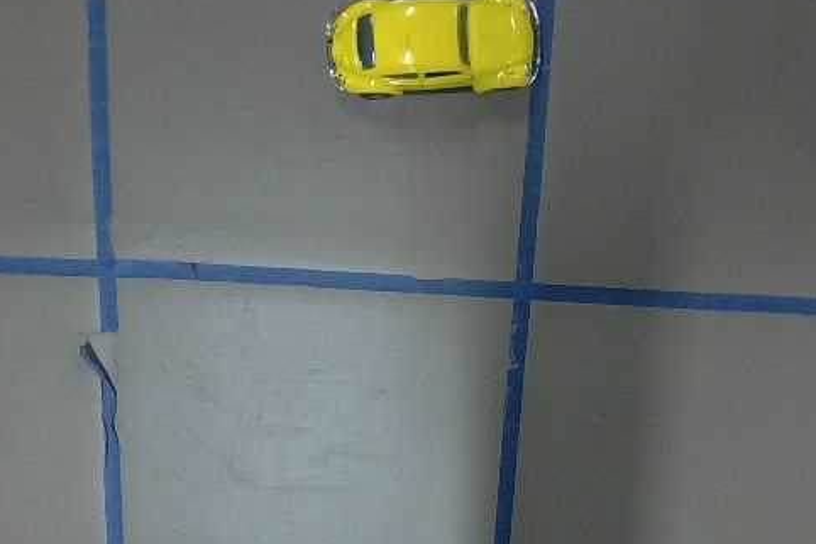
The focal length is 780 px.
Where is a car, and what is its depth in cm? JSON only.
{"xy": [393, 48], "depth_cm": 40.2}
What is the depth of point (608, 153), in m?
0.441
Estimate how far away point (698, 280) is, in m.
0.457
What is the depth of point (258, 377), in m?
0.468
